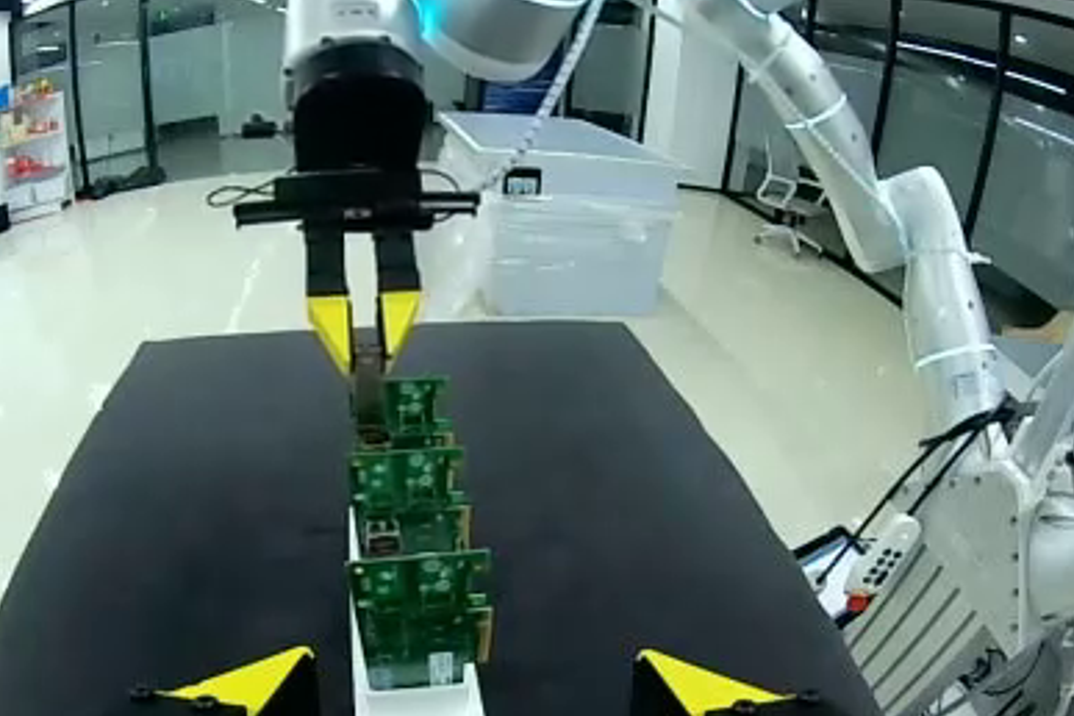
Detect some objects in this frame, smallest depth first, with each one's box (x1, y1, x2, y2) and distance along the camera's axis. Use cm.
1. green circuit board: [350, 549, 491, 691]; 28.2 cm
2. green circuit board: [350, 447, 463, 516]; 32.4 cm
3. green circuit board: [358, 502, 472, 558]; 34.7 cm
4. green circuit board: [358, 377, 452, 450]; 38.3 cm
5. translucent plastic storage box: [441, 114, 680, 316]; 246.1 cm
6. white display shelf: [0, 83, 72, 222]; 408.8 cm
7. white office chair: [752, 136, 830, 255]; 427.5 cm

